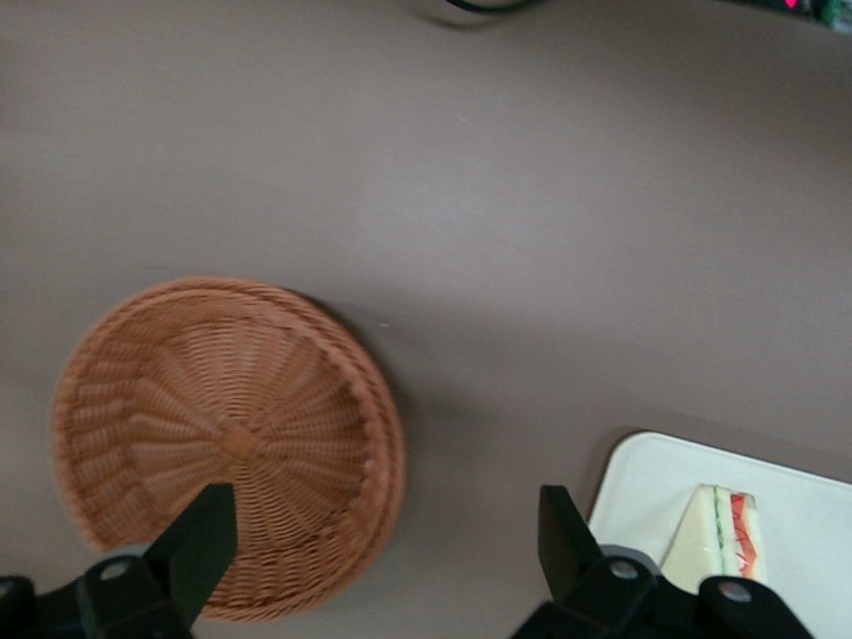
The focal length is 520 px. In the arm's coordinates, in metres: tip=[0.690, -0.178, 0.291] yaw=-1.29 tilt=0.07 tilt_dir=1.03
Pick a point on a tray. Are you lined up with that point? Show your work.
Tray: at (654, 491)
Going straight down, the gripper lands at: (430, 349)
Offset right in the image: about 0.197 m
Offset up in the image: about -0.130 m
Image right, in the arm's axes = (cos(yaw), sin(yaw)) = (cos(-1.29), sin(-1.29)) = (0.277, -0.961)
Image up, in the arm's axes = (-sin(yaw), cos(yaw)) = (0.961, 0.277)
Move = offset right * image right + offset up * image up = 0.197 * (0.277, -0.961) + (-0.130) * (0.961, 0.277) = (-0.070, -0.225) m
Goal = tip + move = (0.690, -0.178) + (-0.070, -0.225) = (0.620, -0.403) m
Distance to move = sqrt((-0.070)^2 + (-0.225)^2) = 0.236 m
Lined up (within 0.02 m)? 0.236 >= 0.02, so no
